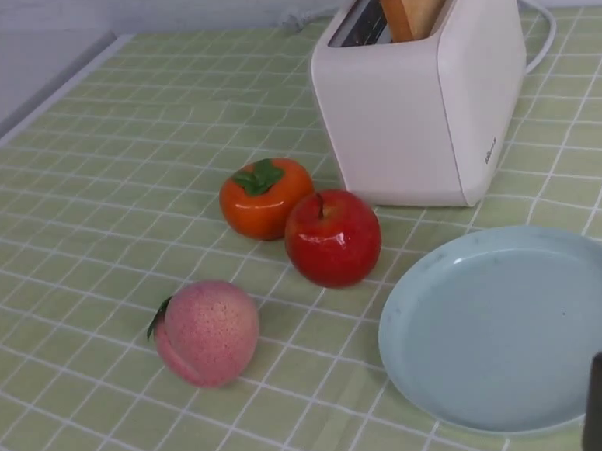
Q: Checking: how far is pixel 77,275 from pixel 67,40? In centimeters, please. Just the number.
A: 73.1
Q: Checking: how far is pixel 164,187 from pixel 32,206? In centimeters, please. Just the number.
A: 19.9
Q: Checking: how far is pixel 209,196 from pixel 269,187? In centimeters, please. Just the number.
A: 15.5
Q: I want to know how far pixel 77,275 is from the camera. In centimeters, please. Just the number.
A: 76.6
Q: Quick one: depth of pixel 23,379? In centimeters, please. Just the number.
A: 66.5
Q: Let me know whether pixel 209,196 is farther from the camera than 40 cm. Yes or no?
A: yes
